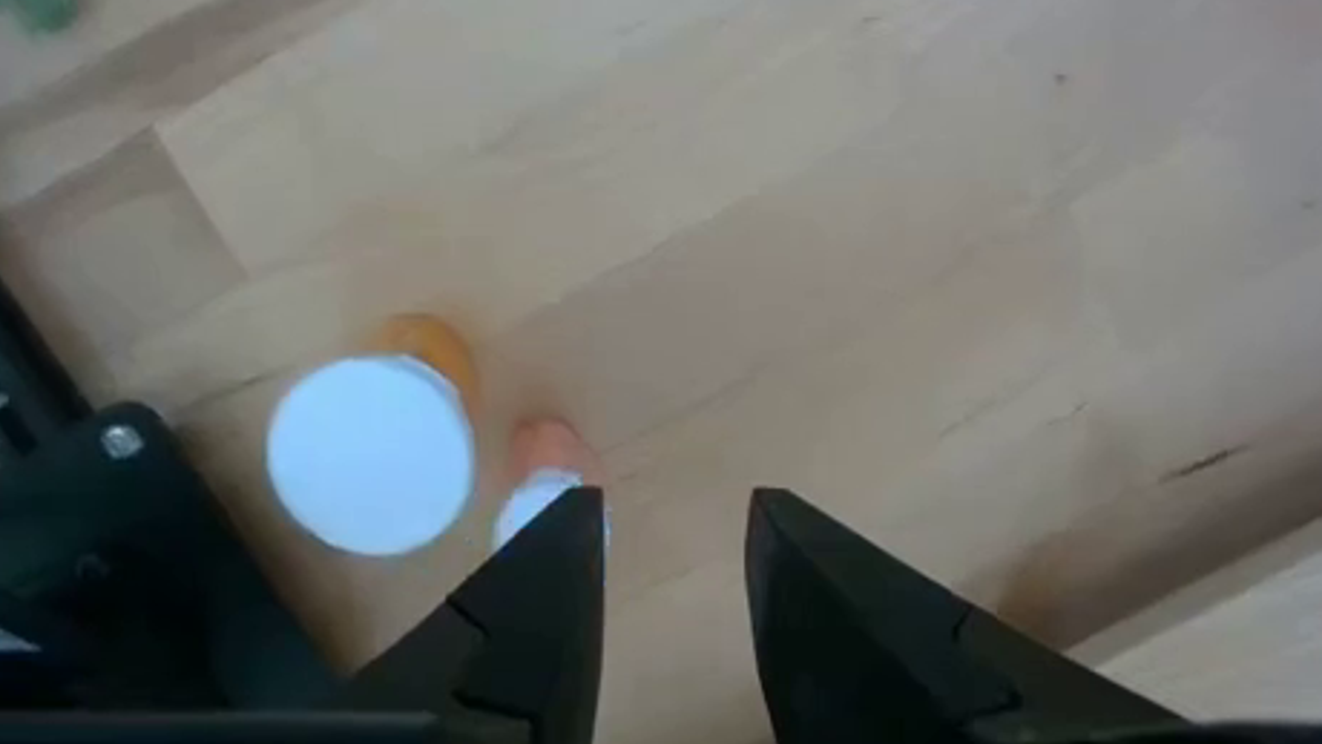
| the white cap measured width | 5cm. |
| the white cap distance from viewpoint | 20cm. |
